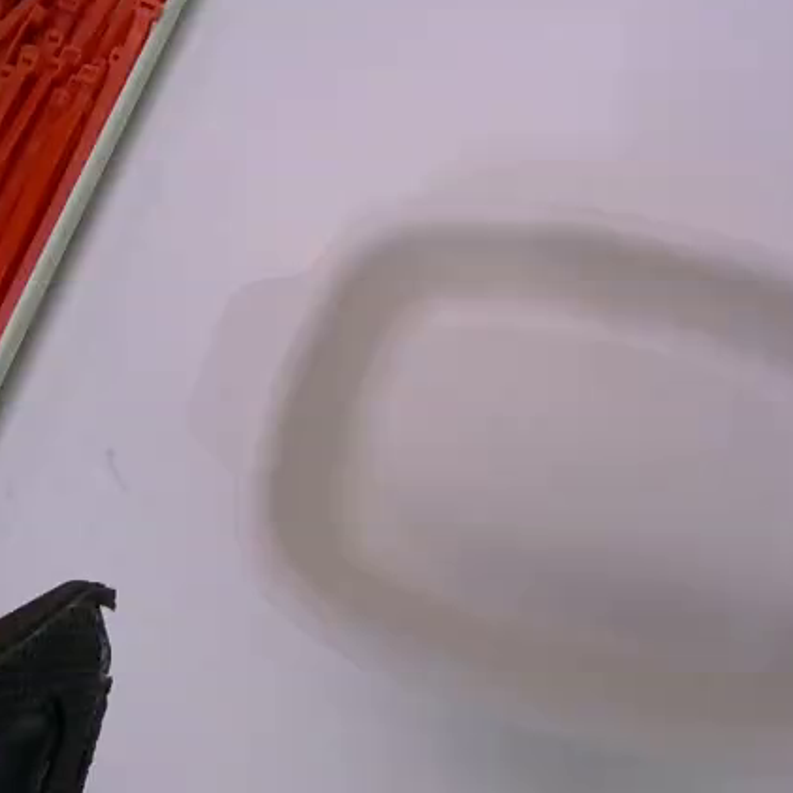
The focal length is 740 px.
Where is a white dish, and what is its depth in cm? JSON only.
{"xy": [584, 445], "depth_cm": 24.8}
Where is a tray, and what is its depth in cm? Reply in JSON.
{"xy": [40, 279], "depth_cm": 28.9}
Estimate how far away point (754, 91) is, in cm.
28.7
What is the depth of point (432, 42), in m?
0.314
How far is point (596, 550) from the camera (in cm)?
23.6
